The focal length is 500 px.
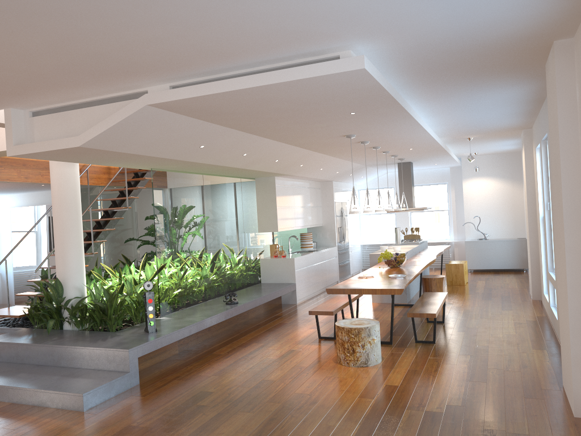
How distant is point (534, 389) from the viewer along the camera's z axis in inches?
165

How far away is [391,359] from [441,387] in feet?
3.03

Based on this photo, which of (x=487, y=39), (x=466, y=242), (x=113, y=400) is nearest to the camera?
(x=487, y=39)

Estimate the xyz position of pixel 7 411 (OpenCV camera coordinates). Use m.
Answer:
(-2.48, 1.69, 4.41)

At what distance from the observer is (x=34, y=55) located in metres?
3.28

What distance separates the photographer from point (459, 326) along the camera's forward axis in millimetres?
6547

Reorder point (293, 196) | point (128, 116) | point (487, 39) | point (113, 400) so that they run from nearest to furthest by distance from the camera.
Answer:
point (487, 39) < point (128, 116) < point (113, 400) < point (293, 196)

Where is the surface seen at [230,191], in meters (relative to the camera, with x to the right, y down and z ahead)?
(-0.98, -0.43, 8.24)

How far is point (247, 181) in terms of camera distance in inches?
347

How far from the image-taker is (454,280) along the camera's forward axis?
9.86m

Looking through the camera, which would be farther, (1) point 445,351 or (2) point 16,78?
(1) point 445,351

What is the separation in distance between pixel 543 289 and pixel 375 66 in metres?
5.08

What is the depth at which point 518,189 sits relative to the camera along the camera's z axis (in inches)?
456

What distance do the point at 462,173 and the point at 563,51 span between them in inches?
344

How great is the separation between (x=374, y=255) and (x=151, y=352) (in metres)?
4.25

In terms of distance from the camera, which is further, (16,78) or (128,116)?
(128,116)

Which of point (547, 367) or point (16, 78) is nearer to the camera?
point (16, 78)

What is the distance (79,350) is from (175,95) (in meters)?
2.84

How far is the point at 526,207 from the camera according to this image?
8.32 metres

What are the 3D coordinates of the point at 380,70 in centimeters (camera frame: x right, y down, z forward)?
(73, -120, 410)

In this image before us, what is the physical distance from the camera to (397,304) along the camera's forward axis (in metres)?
8.12

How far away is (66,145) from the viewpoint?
4395mm

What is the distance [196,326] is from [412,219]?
335 inches
